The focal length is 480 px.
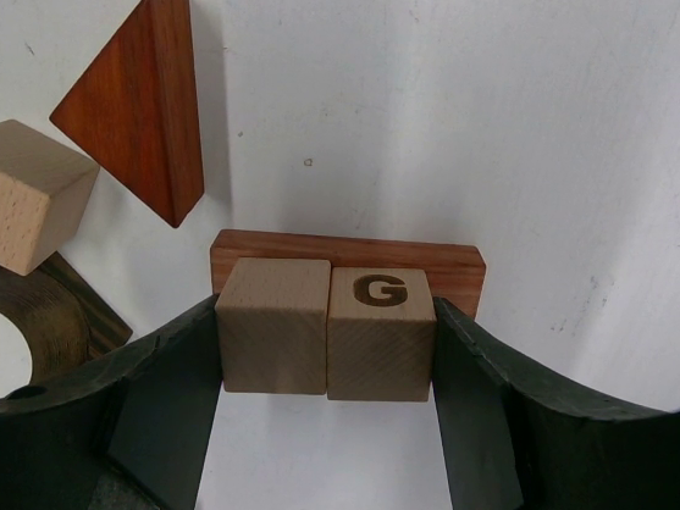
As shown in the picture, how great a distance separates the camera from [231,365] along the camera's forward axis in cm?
13.5

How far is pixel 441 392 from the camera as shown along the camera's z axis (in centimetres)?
12.5

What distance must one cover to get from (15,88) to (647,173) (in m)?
0.20

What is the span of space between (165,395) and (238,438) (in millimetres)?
129

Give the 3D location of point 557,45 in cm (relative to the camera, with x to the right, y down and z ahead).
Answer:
(6.2, -5.9, 13.3)

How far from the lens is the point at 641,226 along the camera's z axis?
6.29 inches

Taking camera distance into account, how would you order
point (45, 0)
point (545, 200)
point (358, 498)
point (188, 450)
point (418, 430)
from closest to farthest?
point (188, 450) → point (45, 0) → point (545, 200) → point (418, 430) → point (358, 498)

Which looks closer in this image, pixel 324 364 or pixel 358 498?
pixel 324 364

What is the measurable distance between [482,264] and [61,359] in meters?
0.15

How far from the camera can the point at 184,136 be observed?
13.5 centimetres

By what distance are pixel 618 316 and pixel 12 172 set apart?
0.20 metres

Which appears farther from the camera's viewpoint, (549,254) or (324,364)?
(549,254)

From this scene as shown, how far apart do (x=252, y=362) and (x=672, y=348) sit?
162 mm

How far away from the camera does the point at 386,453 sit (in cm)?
21.6

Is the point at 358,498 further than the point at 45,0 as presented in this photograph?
Yes

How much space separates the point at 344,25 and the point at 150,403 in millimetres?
108

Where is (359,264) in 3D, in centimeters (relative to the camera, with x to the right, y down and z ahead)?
(0.6, 0.3, 15.6)

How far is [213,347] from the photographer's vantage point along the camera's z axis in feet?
0.43

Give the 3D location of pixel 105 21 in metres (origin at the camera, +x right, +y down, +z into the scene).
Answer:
(-0.066, -0.066, 0.134)

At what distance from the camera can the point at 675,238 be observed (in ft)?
0.53

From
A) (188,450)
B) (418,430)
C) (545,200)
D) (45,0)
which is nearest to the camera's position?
(188,450)

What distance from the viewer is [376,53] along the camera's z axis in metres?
0.14

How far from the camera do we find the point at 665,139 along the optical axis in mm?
145
